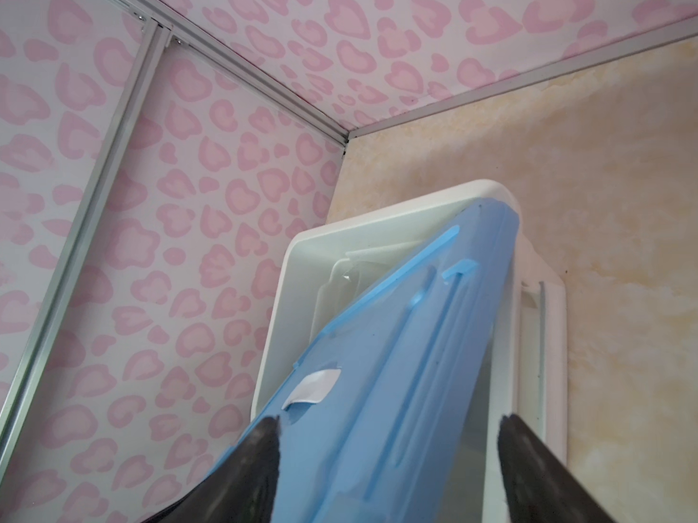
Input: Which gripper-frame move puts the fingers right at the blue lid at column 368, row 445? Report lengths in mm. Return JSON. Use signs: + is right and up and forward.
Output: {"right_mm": -7, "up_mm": -50, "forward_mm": 30}
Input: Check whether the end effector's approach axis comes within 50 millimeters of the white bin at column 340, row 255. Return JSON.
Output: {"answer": false}
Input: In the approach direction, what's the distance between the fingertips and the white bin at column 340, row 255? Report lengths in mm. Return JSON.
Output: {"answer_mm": 319}
